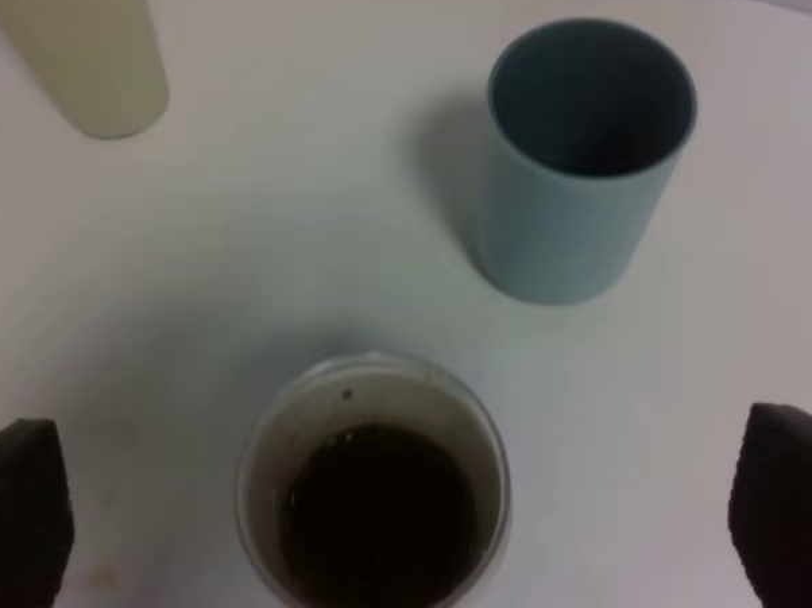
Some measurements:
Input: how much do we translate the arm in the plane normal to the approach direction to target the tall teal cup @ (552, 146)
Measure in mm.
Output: 65 mm right / 4 mm up
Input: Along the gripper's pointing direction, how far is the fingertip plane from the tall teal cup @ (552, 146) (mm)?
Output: 220 mm
